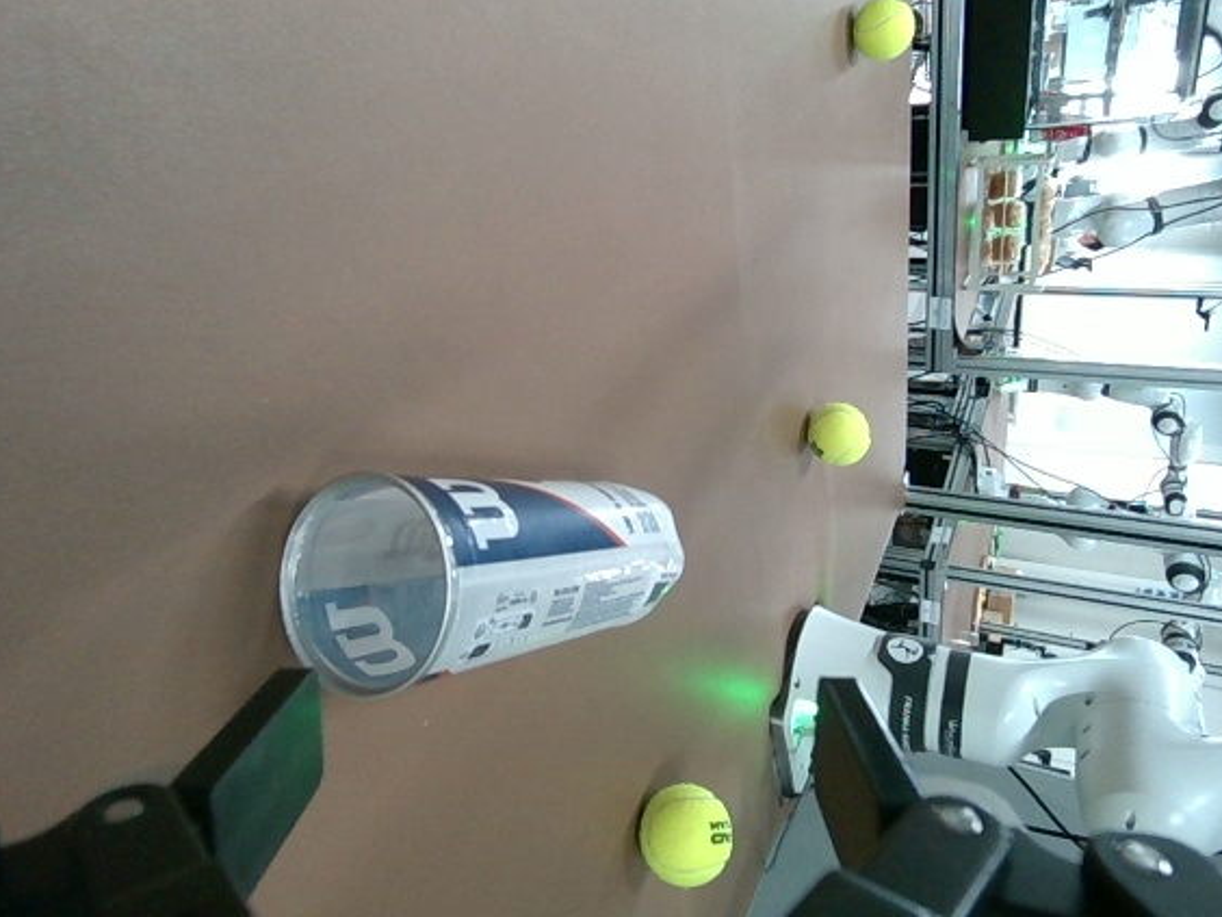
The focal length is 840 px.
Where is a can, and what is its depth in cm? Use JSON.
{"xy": [490, 575], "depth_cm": 29.9}
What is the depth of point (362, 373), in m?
0.324
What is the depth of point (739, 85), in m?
0.650
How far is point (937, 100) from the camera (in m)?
1.818
